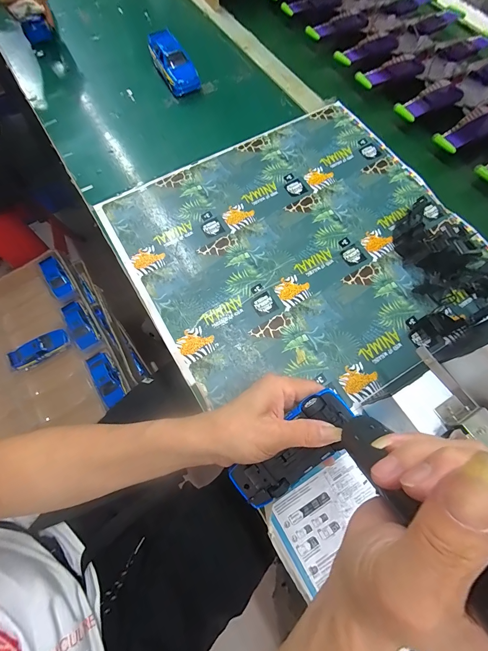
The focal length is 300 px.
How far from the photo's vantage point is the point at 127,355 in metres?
0.790

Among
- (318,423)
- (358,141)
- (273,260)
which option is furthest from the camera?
(358,141)

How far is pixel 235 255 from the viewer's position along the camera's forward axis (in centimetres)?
42.4

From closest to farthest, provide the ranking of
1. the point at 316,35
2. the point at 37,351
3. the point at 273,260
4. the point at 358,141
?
the point at 273,260 < the point at 358,141 < the point at 316,35 < the point at 37,351

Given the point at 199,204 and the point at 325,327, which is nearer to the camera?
the point at 325,327

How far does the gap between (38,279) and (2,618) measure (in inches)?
29.09

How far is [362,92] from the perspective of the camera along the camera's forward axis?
590 millimetres

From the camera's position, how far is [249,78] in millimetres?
570

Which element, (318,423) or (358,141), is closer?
(318,423)

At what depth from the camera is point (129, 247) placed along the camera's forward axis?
0.427 m

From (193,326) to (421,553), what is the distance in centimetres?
31.7

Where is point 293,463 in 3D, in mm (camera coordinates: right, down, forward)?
(47, 130, 285)

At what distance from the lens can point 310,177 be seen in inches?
18.61

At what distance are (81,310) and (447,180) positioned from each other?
813mm

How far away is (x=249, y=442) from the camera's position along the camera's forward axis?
0.257 metres

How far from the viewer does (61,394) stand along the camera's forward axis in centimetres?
69.3

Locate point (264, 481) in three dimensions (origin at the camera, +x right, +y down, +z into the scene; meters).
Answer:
(0.020, 0.147, 0.286)

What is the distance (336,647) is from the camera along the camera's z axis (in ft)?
0.534

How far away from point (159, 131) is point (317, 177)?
286mm

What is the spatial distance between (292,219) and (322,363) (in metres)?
0.218

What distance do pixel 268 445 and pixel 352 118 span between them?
55.3cm

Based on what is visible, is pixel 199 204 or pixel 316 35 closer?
pixel 199 204

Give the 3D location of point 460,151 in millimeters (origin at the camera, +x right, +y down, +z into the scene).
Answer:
(365, -293, 510)
